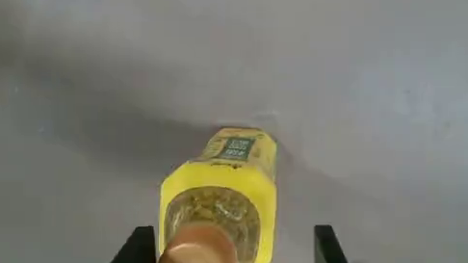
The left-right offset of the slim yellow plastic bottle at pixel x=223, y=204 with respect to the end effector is 0.6 cm to the left.
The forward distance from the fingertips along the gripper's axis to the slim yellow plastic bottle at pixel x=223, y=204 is 1.1 cm.
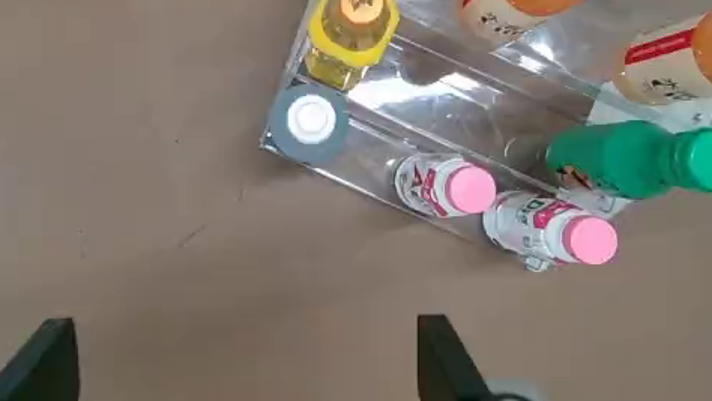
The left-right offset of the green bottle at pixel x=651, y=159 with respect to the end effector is 28.5 cm to the right.
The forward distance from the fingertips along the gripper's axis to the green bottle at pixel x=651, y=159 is 28.3 cm.
